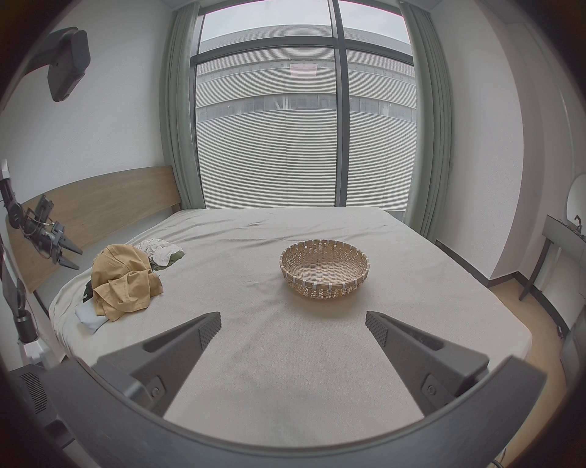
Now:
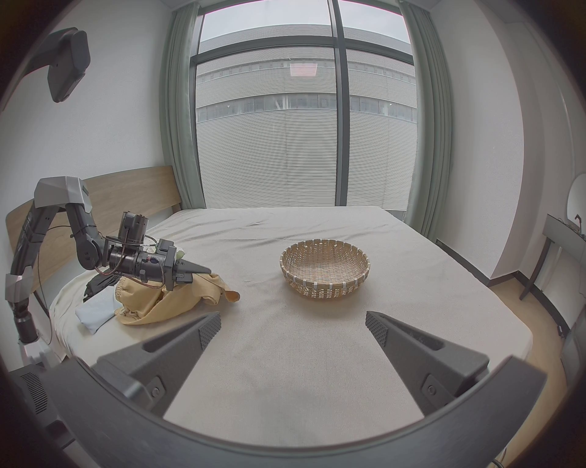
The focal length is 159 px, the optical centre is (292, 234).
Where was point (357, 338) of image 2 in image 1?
[356, 339]
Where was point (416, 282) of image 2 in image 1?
[415, 282]
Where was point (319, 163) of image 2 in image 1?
[319, 164]
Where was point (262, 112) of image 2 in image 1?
[262, 112]
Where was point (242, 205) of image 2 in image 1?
[242, 206]
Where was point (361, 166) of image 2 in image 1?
[361, 167]
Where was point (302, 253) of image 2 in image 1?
[302, 254]
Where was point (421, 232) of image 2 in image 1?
[420, 233]
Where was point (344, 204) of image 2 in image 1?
[344, 204]
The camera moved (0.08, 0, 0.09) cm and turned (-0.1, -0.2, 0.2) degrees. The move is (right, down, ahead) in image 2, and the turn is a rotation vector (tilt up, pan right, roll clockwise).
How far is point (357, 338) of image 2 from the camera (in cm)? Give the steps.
In image 1: (356, 339)
Lens distortion: too large to triangulate
Depth by eye ≈ 29.5 cm
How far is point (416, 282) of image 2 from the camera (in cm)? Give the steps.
In image 1: (415, 282)
Lens distortion: too large to triangulate
Depth by eye ≈ 43.4 cm
